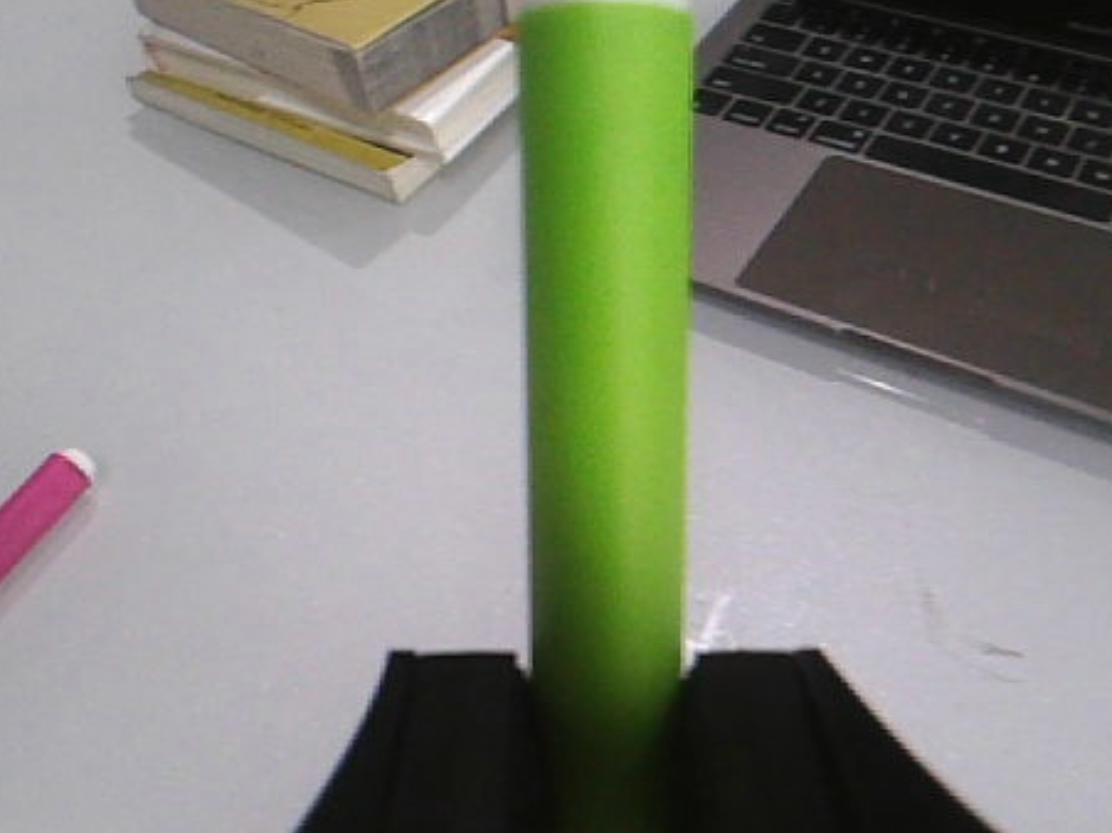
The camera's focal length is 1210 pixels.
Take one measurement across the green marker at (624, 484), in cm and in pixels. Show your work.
Real size ≈ 1.3 cm
Edges: (531, 484), (684, 484)
Apparent size = 684 - 531 = 153 px
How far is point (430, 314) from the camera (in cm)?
44.7
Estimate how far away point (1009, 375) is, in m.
0.40
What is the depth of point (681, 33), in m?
0.10
